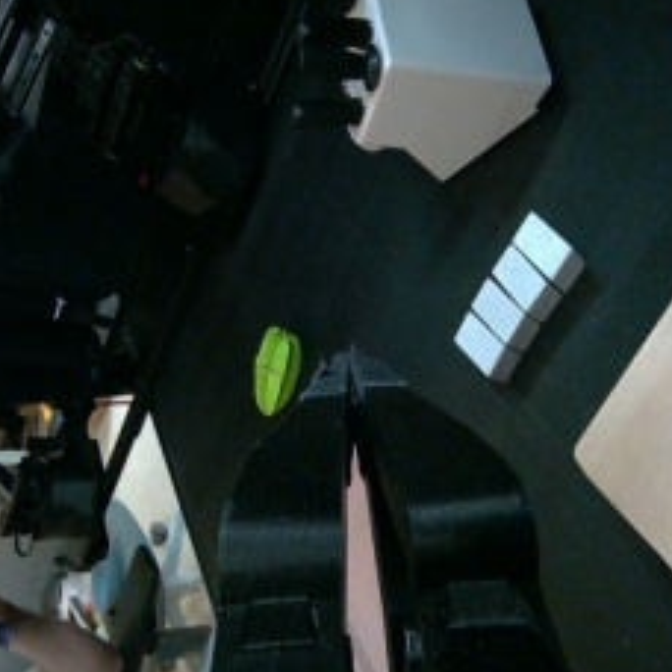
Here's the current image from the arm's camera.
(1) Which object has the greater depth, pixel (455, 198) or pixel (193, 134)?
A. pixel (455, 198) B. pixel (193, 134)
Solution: B.
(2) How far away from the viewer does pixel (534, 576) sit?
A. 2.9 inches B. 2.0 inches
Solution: A.
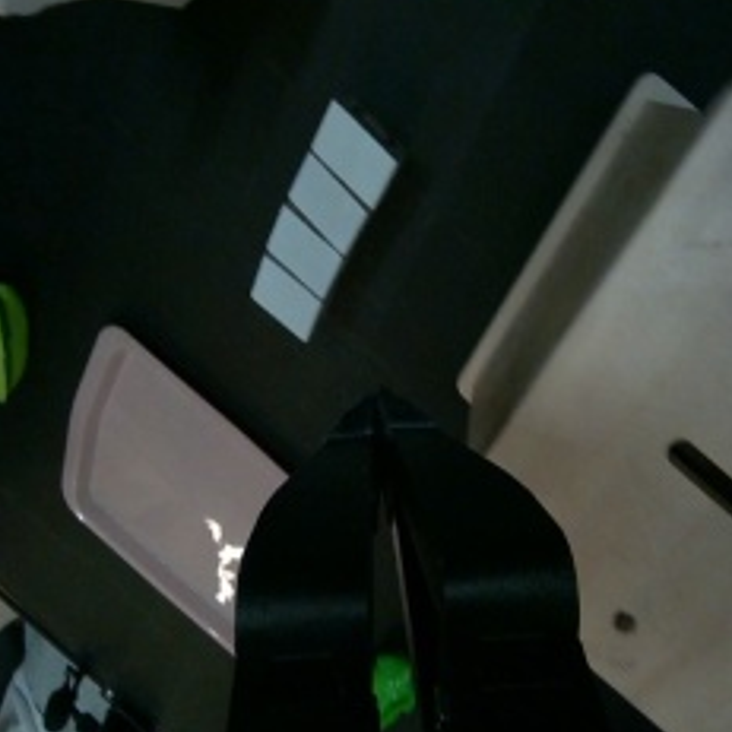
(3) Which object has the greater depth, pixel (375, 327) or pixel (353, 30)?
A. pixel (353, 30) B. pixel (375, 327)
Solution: B.
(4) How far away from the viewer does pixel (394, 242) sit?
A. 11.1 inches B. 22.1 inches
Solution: A.
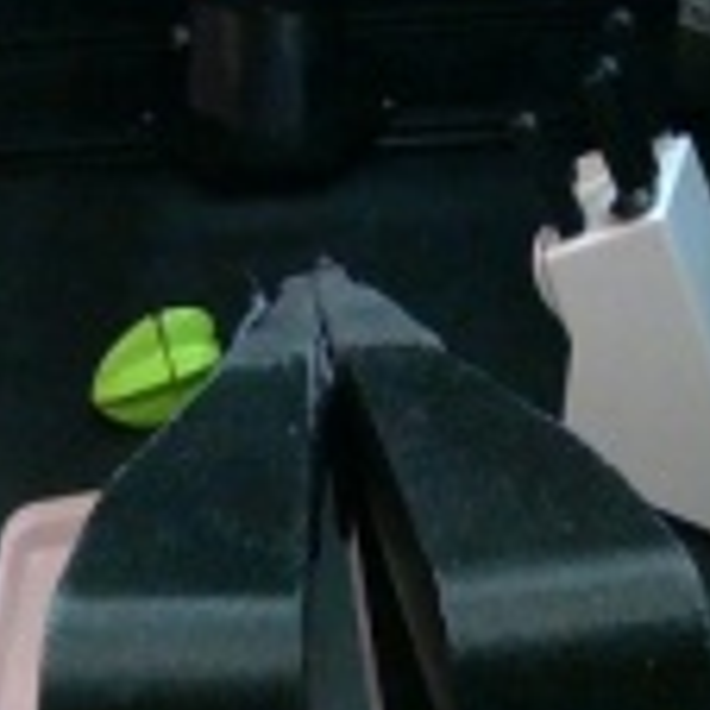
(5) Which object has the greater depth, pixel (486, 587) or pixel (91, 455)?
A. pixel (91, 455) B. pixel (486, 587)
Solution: A.
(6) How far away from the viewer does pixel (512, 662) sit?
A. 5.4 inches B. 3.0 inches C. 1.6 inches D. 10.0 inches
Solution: B.
